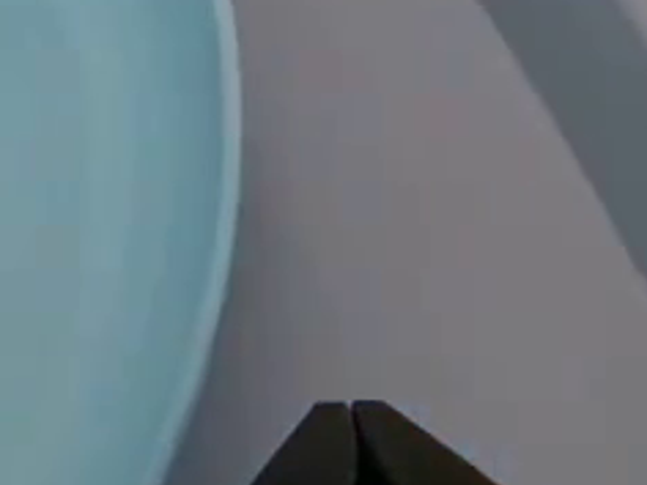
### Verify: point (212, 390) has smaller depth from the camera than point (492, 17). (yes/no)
yes

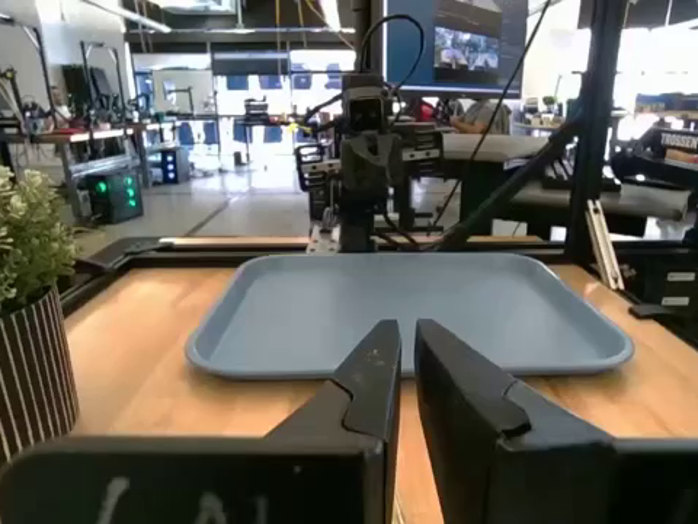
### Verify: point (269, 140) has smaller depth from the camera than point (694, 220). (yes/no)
no

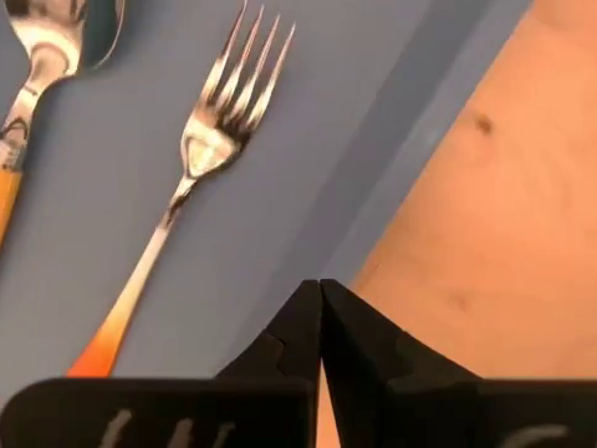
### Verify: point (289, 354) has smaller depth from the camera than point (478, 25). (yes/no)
yes

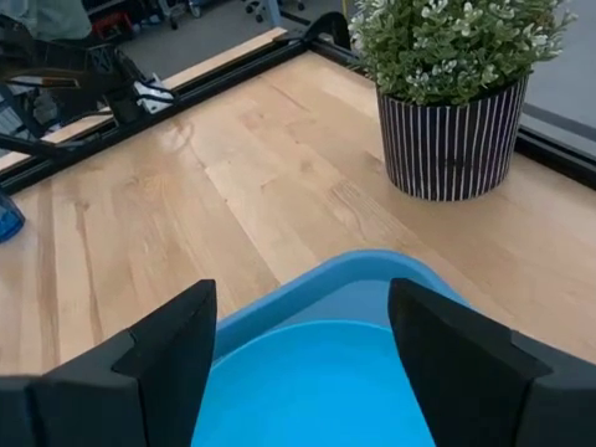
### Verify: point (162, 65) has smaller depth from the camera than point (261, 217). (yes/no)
no

